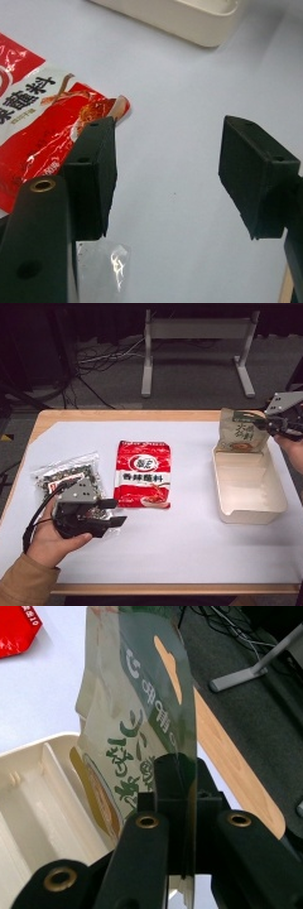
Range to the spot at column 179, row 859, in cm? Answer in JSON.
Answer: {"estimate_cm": 8}
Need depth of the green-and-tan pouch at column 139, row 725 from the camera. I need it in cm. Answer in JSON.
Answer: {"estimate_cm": 12}
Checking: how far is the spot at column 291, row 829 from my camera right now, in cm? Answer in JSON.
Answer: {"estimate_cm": 129}
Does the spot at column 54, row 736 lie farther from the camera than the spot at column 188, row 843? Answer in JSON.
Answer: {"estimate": true}
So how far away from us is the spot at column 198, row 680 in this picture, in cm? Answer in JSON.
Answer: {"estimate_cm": 142}
